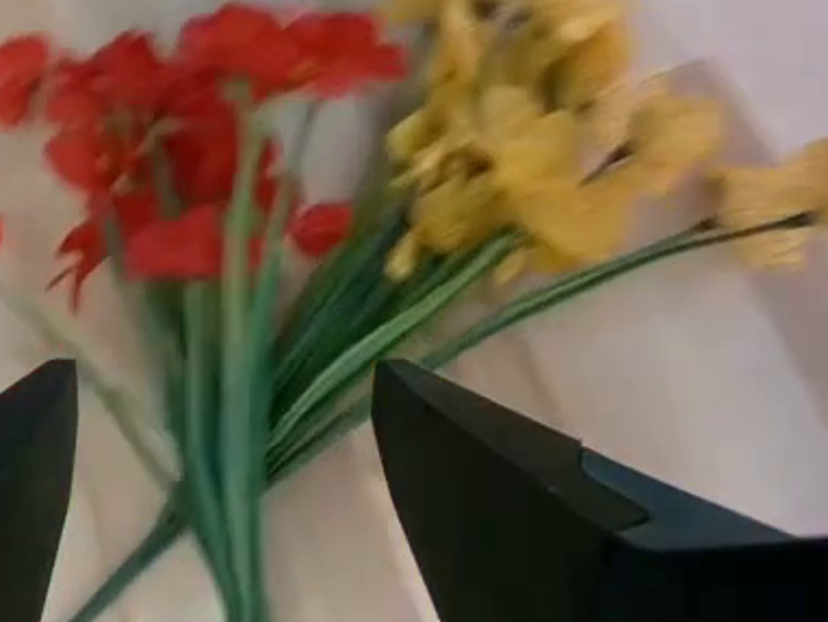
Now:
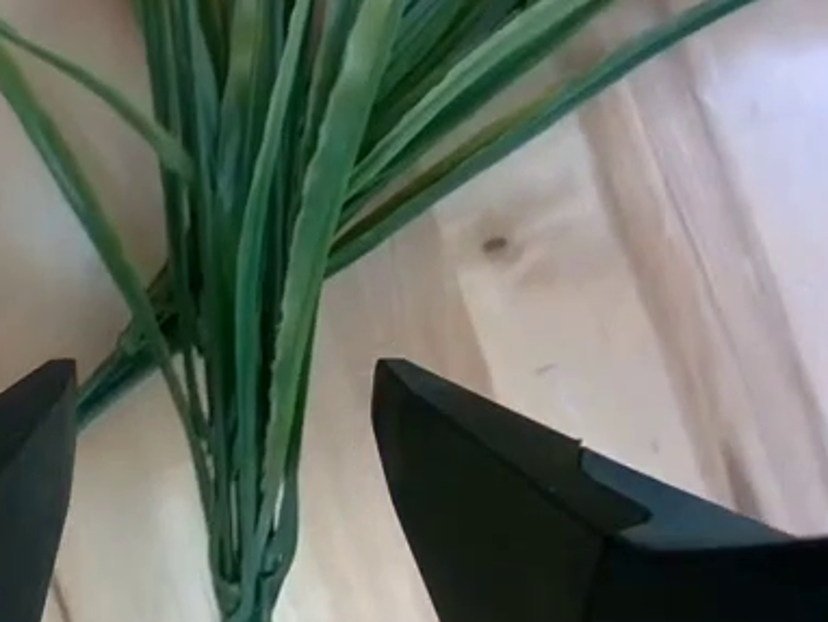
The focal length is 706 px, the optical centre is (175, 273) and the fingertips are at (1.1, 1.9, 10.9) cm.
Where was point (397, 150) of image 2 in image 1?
[308, 407]
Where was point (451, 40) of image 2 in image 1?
[344, 340]
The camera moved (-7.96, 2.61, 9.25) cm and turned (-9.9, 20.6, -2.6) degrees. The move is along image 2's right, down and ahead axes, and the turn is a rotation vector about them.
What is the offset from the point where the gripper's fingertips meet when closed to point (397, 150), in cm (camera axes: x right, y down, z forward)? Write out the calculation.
Match in image 1: (308, 407)
Lens distortion: small
Corrected for the turn = (308, 407) rotated by (9.9, -20.6, 2.6) degrees = (47, 282)
Shift in x = 47 - 397 = -350 px
Pixels from centre = 47 - 175 = -128 px
Depth = (focal length * move right - pixels from centre * move ahead) / shift = (706 * (-7.96) - (-128) * 9.25) / (-350) = (-5619.76 - (-1184)) / (-350) = -4435.76 / (-350) = 12.7 cm
Right of the camera = (x - centre x) * depth / focal length = (397 - 175) * 12.7 / 706 = 4.0 cm
Down from the camera = (y - centre y) * depth / focal length = (150 - 273) * 12.7 / 706 = -2.2 cm
From the fingertips = (right, down, depth) - fingertips = (4.0, -2.2, 12.7) - (1.1, 1.9, 10.9) = (2.9, -4.1, 1.8) cm
Between the fingers? no
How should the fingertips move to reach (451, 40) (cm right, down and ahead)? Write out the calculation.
Match in image 1: (344, 340)
Lens distortion: small
Corrected for the turn = (344, 340) rotated by (9.9, -20.6, 2.6) degrees = (86, 218)
Shift in x = 86 - 451 = -365 px
Pixels from centre = 86 - 175 = -89 px
Depth = (focal length * move right - pixels from centre * move ahead) / shift = (706 * (-7.96) - (-89) * 9.25) / (-365) = (-5619.76 - (-823.25)) / (-365) = -4796.51 / (-365) = 13.1 cm
Right of the camera = (x - centre x) * depth / focal length = (451 - 175) * 13.1 / 706 = 5.1 cm
Down from the camera = (y - centre y) * depth / focal length = (40 - 273) * 13.1 / 706 = -4.3 cm
From the fingertips = (right, down, depth) - fingertips = (5.1, -4.3, 13.1) - (1.1, 1.9, 10.9) = (4.0, -6.2, 2.2) cm
Between the fingers? no
